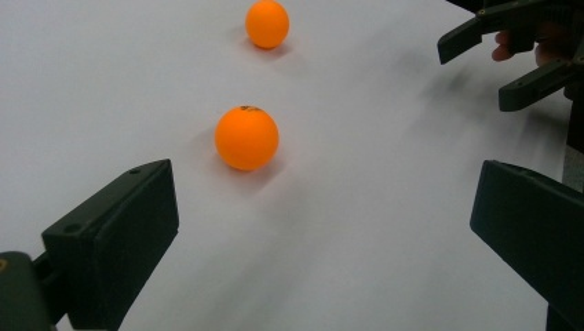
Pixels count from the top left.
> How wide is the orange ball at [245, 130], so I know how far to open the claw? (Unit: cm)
3.7cm
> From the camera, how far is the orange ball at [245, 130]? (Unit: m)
0.174m
